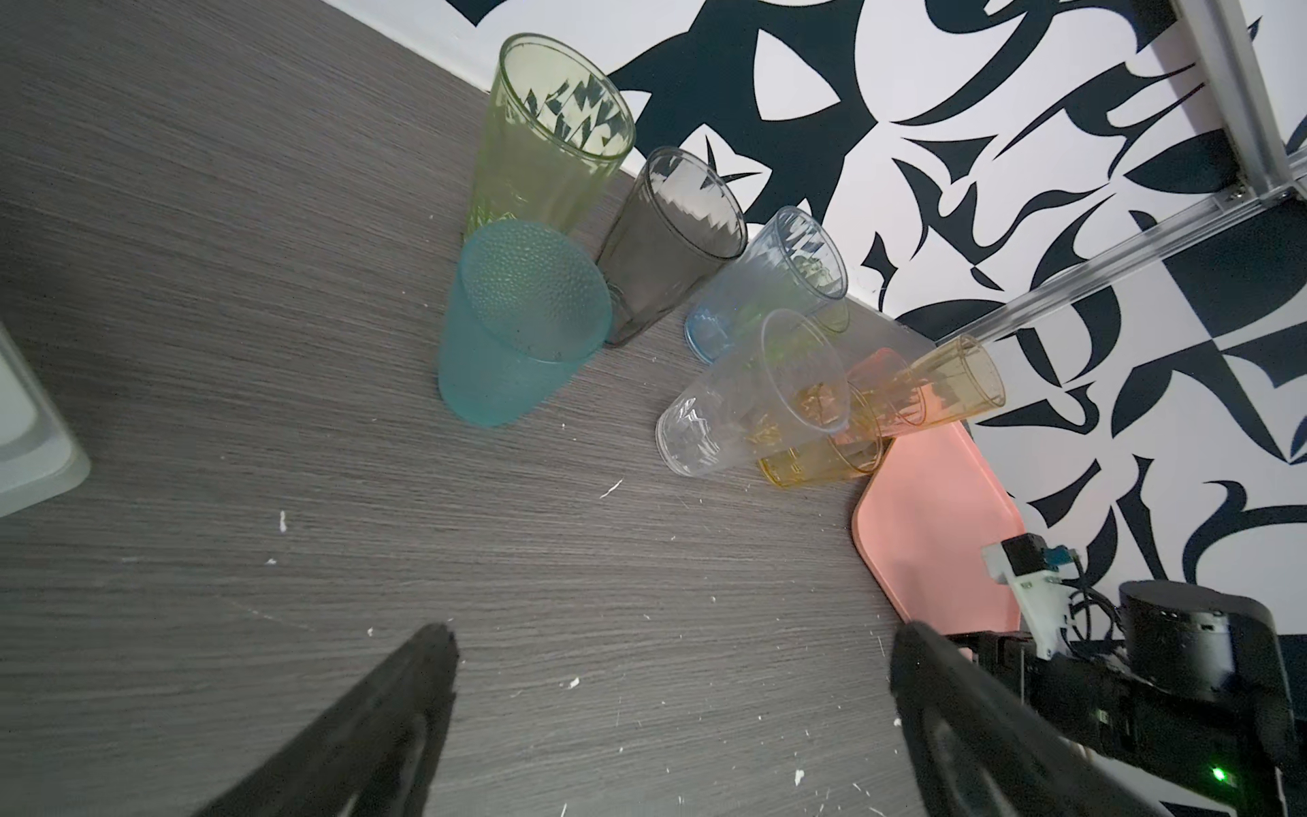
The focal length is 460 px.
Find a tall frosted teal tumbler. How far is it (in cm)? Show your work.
Pixel: (519, 353)
Endpoints: (447, 307), (598, 348)
Size in pixels = √((598 − 447)² + (348 − 307)²) = 156 px
Physical size ≈ 7.4 cm
Distance from the camera = focal length × physical size ÷ size in pixels = 460 × 7.4 ÷ 156 = 21.8 cm
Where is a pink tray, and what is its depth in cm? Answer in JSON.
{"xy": [937, 508], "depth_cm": 59.8}
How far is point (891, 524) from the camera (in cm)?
52.5
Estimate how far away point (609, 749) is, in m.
0.272
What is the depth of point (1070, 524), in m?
0.693
